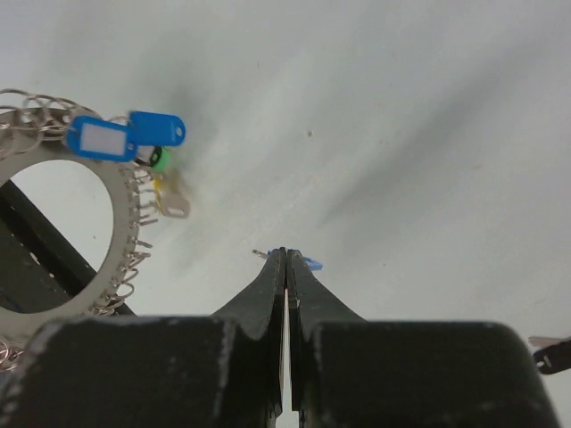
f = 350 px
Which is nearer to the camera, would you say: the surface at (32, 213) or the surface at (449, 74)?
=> surface at (449, 74)
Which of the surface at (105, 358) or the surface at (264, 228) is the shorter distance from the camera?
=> surface at (105, 358)
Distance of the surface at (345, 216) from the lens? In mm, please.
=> 302
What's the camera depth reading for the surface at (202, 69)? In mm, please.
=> 303
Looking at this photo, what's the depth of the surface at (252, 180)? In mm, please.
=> 311
